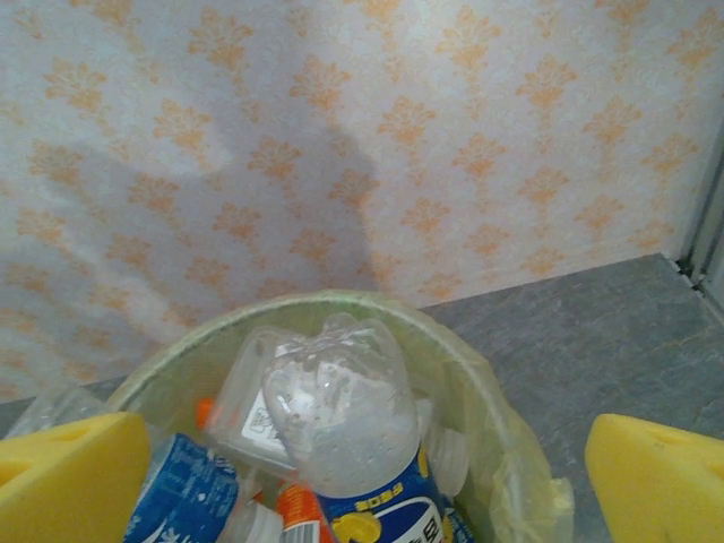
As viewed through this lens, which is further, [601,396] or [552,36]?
[601,396]

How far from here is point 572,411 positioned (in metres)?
0.49

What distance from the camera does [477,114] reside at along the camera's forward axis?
1.480ft

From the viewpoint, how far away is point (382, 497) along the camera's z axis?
0.609ft

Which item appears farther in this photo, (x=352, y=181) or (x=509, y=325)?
(x=509, y=325)

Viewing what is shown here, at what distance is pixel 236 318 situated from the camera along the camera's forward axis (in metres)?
0.32

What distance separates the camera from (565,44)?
410 millimetres

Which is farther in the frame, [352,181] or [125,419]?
[352,181]

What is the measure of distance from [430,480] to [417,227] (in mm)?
372

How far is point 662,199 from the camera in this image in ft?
1.78

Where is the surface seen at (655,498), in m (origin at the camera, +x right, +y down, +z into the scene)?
(0.048, 0.039, 0.073)

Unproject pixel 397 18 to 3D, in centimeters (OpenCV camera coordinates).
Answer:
(2.7, -21.8, 38.4)

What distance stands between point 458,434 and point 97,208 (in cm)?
44.9

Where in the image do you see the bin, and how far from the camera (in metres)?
[453, 339], 0.261 metres

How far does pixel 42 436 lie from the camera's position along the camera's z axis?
0.256 ft

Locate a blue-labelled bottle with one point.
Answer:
[351, 419]

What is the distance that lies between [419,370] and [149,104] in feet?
1.15

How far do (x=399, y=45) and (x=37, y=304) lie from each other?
1.846 feet

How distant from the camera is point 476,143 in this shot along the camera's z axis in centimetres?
47.3
